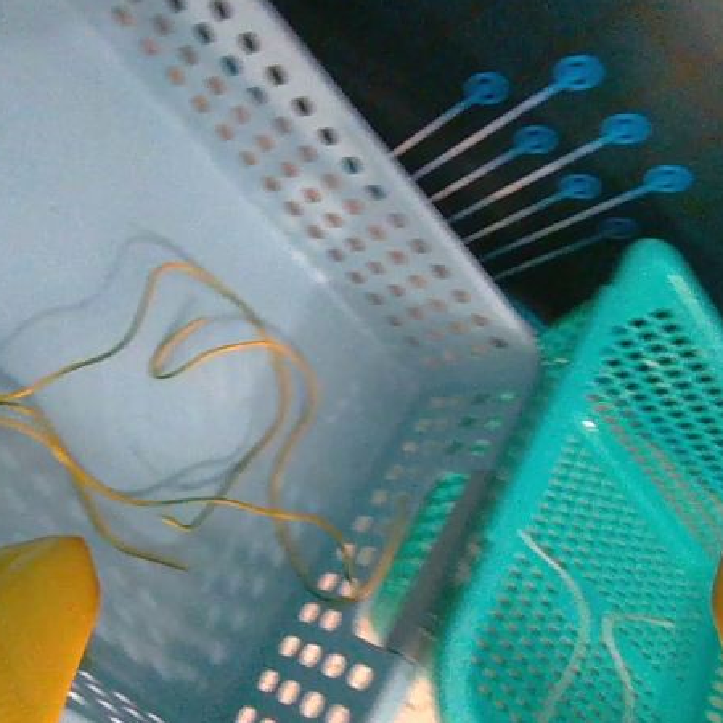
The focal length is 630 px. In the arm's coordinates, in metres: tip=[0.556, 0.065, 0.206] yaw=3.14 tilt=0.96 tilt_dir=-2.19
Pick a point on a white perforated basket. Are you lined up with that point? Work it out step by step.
White perforated basket: pixel (95, 121)
Spot straight below the gripper: (94, 534)
Gap right in the picture ≈ -0.021 m
Gap up in the picture ≈ 0.165 m
Picture right, in the arm's axes = (cos(yaw), sin(yaw)) = (cos(3.14), sin(3.14)) = (-1.000, 0.002)
Picture up, in the arm's axes = (-sin(yaw), cos(yaw)) = (-0.002, -1.000)
Move = gap right · picture right + gap up · picture up = -0.021 · (-1.000, 0.002) + 0.165 · (-0.002, -1.000) = (0.021, -0.165) m
Target = tip + move = (0.556, 0.065) + (0.021, -0.165) = (0.577, -0.100) m
Distance to move = √(0.021² + (-0.165)²) = 0.166 m
Lined up (within 0.02 m)? 0.166 ≥ 0.02, so no
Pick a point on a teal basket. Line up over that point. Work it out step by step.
Teal basket: pixel (662, 457)
Spot straight below the gripper: (94, 534)
Gap right in the picture ≈ 0.344 m
Gap up in the picture ≈ 0.045 m
Picture right, in the arm's axes = (cos(yaw), sin(yaw)) = (cos(3.14), sin(3.14)) = (-1.000, 0.002)
Picture up, in the arm's axes = (-sin(yaw), cos(yaw)) = (-0.002, -1.000)
Move = gap right · picture right + gap up · picture up = 0.344 · (-1.000, 0.002) + 0.045 · (-0.002, -1.000) = (-0.344, -0.044) m
Target = tip + move = (0.556, 0.065) + (-0.344, -0.044) = (0.212, 0.021) m
Distance to move = √((-0.344)² + (-0.044)²) = 0.347 m
Already lined up (within 0.02 m)? 0.347 ≥ 0.02, so no
